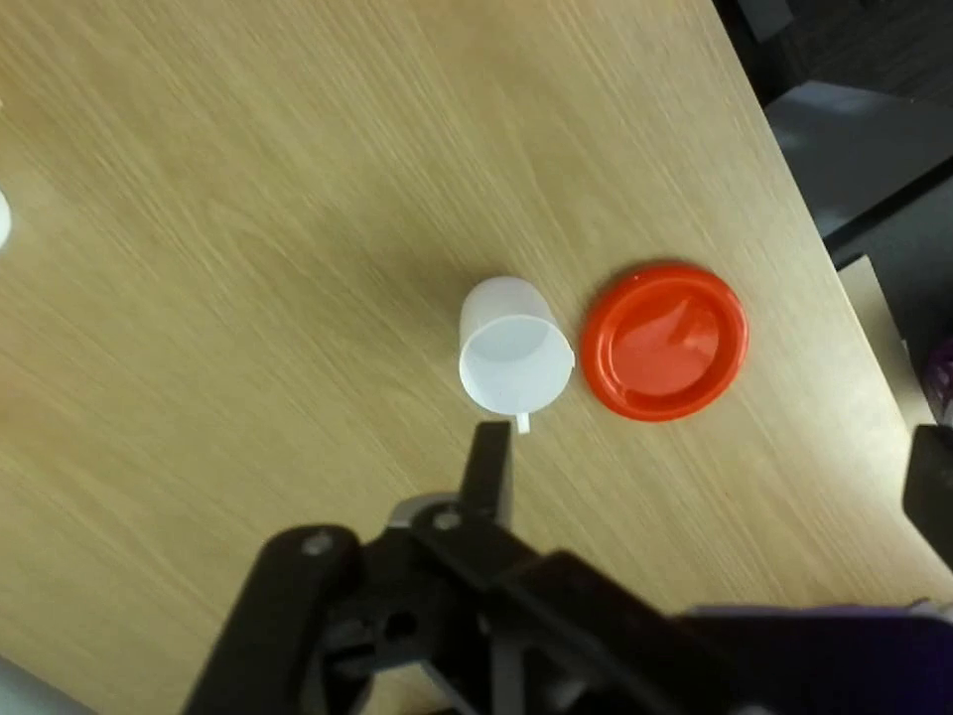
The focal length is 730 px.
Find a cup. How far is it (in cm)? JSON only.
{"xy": [514, 346], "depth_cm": 49.7}
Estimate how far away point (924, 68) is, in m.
1.330
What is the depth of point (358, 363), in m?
0.535
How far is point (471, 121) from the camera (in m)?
0.477
